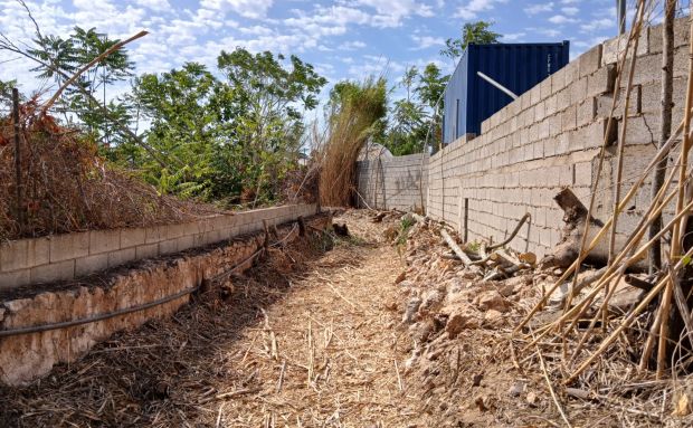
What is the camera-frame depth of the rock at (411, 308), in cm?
475.4
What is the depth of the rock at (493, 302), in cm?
377.0
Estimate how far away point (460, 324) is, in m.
3.722
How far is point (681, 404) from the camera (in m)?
2.106
